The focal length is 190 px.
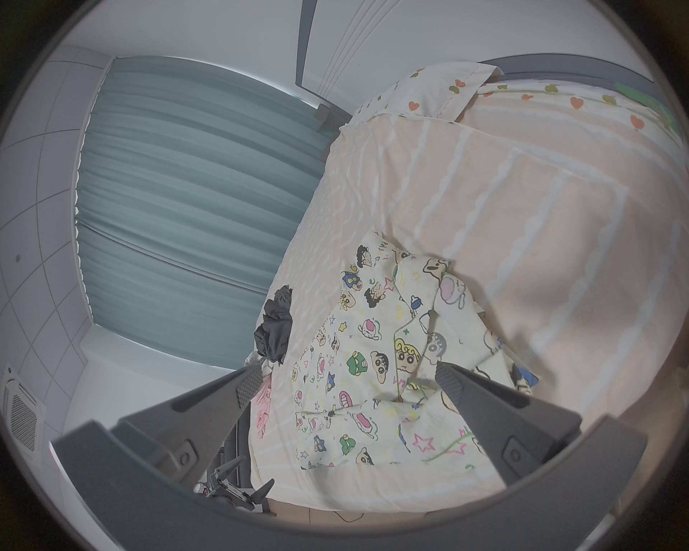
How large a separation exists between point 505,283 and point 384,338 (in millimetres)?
196

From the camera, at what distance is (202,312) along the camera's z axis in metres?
1.77

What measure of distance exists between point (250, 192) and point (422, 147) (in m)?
1.49

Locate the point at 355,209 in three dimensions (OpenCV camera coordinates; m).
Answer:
(0.033, -0.184, 0.498)

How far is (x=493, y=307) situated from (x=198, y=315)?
2.47 m

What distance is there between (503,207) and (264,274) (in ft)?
6.20

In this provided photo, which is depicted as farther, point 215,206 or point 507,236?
point 215,206

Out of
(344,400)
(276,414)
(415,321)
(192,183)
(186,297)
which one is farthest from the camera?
(186,297)

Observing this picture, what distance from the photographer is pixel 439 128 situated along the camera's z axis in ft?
0.76

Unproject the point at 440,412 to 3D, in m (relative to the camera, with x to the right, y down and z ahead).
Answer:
(0.103, 0.145, 0.157)

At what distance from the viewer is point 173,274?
1455 millimetres

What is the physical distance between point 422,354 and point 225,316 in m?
2.25

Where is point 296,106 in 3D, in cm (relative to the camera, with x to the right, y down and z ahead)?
(-37.1, -133.2, 111.9)

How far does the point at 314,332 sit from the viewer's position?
21.07 inches

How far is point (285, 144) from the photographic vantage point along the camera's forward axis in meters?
1.25

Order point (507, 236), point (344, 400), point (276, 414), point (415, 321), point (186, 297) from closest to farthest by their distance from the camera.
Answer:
point (507, 236), point (415, 321), point (344, 400), point (276, 414), point (186, 297)

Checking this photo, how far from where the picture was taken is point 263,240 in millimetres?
1607

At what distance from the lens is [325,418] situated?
34.2 centimetres

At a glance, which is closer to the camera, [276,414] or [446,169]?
[446,169]

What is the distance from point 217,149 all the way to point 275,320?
139.7 centimetres

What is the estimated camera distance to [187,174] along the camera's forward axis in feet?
3.61

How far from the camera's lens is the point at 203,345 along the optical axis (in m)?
1.98
